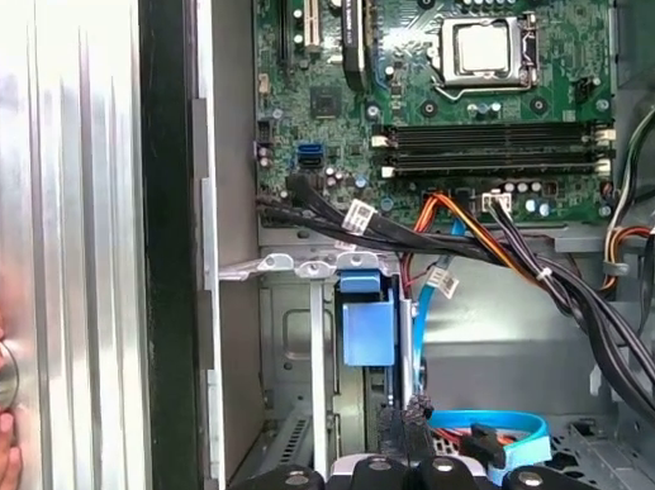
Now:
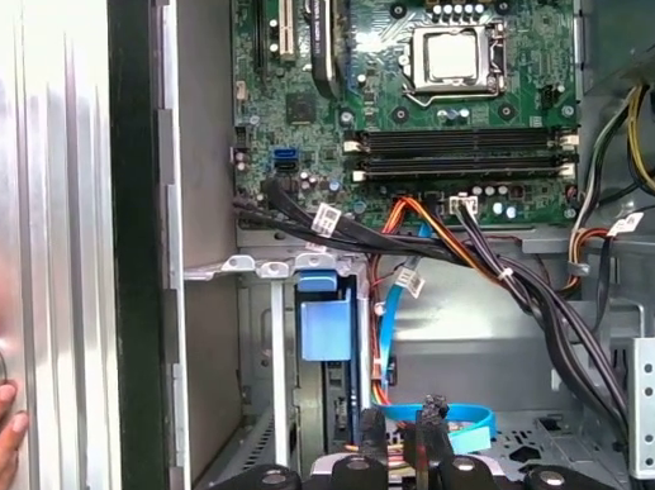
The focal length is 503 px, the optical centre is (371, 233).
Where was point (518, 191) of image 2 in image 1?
[552, 188]
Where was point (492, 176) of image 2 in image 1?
[525, 172]
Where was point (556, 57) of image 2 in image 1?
[591, 49]
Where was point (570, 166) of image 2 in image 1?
[607, 162]
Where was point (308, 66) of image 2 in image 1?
[335, 58]
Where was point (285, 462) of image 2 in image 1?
[323, 469]
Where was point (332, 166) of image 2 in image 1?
[358, 162]
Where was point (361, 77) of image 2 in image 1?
[389, 70]
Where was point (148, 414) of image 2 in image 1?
[182, 423]
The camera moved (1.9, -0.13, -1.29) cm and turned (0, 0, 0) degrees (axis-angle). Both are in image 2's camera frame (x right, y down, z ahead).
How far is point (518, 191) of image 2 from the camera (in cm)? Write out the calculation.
Same point in image 1: (552, 188)
Lens distortion: small
With the camera's turn undone = (552, 188) rotated by (0, 0, 0) degrees = (552, 188)
Disparity in x = 552 − 518 = 34 px
Pixels from centre = 552 − 371 = 181 px
Depth = (focal length × move right − pixels from centre × move ahead) ÷ disparity = (503 × 1.9 − 181 × (-1.29)) ÷ 34 = (955.7 − (-233.49)) ÷ 34 = 1189.19 ÷ 34 = 35.0 cm
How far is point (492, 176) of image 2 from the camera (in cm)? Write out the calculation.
Same point in image 1: (525, 172)
Lens distortion: small
With the camera's turn undone = (525, 172) rotated by (0, 0, 0) degrees = (525, 172)
Disparity in x = 525 − 492 = 33 px
Pixels from centre = 525 − 371 = 154 px
Depth = (focal length × move right − pixels from centre × move ahead) ÷ disparity = (503 × 1.9 − 154 × (-1.29)) ÷ 33 = (955.7 − (-198.66)) ÷ 33 = 1154.36 ÷ 33 = 35.0 cm
